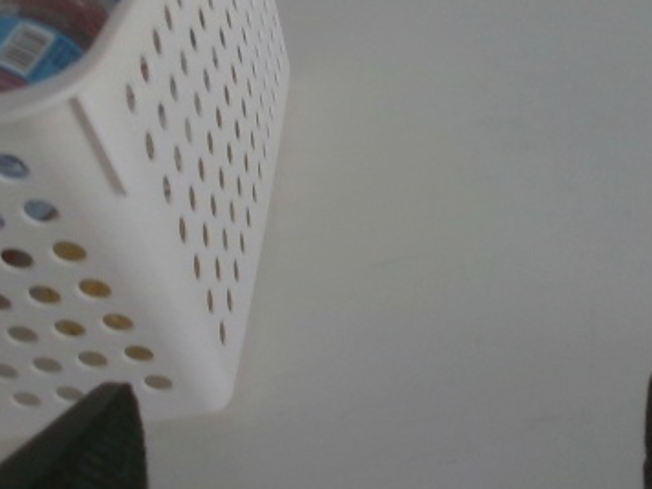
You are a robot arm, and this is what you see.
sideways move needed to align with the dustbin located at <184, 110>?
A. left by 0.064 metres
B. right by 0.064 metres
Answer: A
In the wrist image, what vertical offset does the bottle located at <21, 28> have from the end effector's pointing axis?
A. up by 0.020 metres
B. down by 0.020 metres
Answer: A
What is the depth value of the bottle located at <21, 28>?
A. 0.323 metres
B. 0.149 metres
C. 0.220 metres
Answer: A
